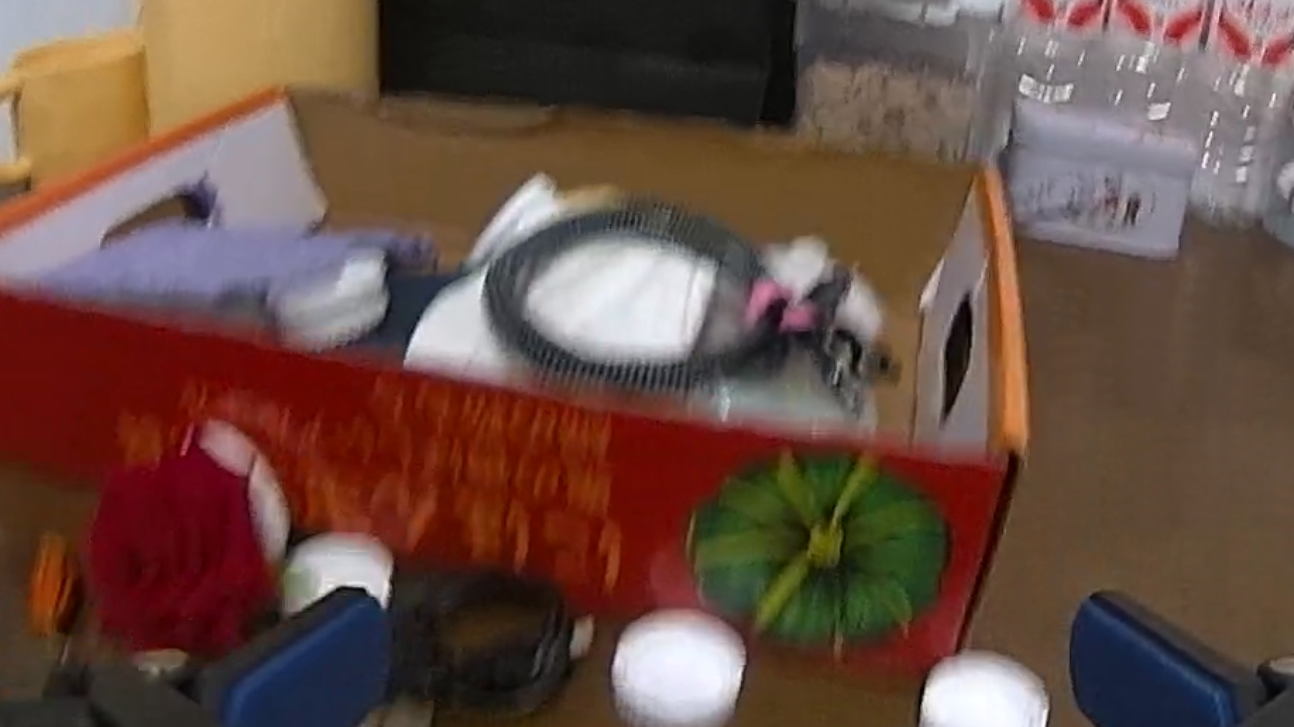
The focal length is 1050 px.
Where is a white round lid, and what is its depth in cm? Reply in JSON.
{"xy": [679, 667], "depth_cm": 24.0}
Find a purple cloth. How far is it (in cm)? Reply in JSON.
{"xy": [194, 266], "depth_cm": 31.9}
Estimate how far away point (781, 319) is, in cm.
30.1
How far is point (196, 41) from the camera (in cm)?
49.9
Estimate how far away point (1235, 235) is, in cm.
61.1
